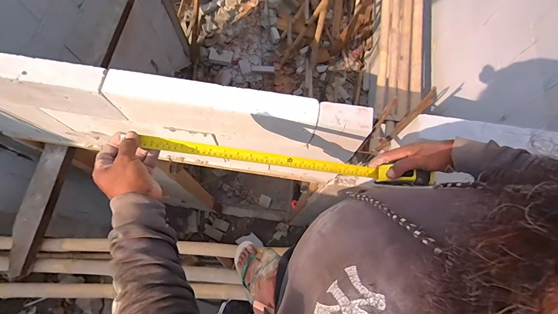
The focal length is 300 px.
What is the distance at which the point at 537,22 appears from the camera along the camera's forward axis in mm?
1281

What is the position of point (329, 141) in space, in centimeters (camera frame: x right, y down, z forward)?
(15.8, -4.9, 92.1)

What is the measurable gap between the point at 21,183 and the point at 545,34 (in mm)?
2763

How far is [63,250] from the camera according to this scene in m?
1.47

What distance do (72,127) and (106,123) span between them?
0.23 meters

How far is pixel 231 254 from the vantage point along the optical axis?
1425mm

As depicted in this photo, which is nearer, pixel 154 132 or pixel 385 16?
pixel 154 132

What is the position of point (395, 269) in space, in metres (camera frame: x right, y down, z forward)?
(0.086, 0.083, 0.219)

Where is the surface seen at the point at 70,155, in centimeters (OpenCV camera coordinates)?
(-110.9, -0.7, 157.5)

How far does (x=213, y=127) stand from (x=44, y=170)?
1088 mm

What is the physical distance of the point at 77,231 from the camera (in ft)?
7.46

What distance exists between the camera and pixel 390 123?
1722mm

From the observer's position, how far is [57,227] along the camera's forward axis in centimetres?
218.5

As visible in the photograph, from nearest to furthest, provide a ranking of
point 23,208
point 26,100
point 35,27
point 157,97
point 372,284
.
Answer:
point 372,284 < point 157,97 < point 26,100 < point 23,208 < point 35,27

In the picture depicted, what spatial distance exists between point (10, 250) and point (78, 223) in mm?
923

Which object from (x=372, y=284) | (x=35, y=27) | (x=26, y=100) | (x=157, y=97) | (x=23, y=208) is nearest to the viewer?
(x=372, y=284)

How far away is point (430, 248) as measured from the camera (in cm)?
21.6

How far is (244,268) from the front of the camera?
1386 mm

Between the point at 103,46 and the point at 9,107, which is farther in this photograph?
the point at 103,46

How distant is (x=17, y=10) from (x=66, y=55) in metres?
0.32

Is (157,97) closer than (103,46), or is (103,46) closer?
(157,97)

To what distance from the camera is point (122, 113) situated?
3.111 feet

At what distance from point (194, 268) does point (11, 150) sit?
1.23 meters
